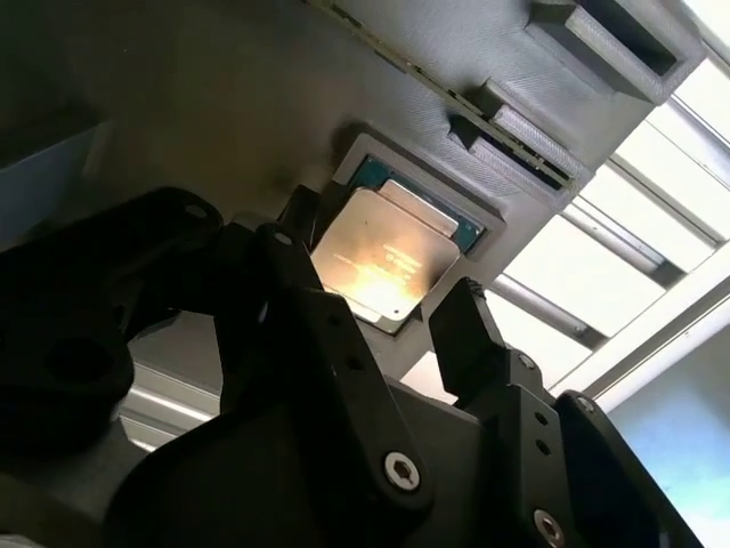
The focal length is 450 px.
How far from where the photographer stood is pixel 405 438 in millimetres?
70

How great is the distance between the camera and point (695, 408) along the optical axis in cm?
23.2

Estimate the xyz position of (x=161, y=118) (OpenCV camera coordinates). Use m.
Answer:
(-0.063, -0.048, 0.140)

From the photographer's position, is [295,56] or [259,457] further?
[295,56]

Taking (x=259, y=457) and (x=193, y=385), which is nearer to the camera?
(x=259, y=457)

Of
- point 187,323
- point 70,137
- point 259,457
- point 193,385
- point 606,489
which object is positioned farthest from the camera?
point 193,385

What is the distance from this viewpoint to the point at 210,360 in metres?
0.193

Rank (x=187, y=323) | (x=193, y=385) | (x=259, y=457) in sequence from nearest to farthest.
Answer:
1. (x=259, y=457)
2. (x=187, y=323)
3. (x=193, y=385)

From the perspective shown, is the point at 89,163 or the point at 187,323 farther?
the point at 187,323

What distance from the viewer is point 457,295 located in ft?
0.489

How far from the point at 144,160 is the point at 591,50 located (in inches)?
5.31

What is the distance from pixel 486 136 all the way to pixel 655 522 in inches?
3.70

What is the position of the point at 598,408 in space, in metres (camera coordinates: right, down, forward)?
(0.059, 0.034, 0.112)

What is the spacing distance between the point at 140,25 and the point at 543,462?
0.487ft

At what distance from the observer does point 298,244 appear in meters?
0.112

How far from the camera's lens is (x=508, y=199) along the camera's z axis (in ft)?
0.505

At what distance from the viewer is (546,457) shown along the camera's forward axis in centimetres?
8.2

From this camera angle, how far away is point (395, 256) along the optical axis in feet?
0.489

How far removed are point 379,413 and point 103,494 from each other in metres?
0.038

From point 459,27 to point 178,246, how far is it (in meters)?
0.098

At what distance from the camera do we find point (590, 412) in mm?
107

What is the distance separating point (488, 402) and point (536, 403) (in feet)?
0.035

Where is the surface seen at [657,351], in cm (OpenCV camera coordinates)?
(13.2, 3.5, 20.1)
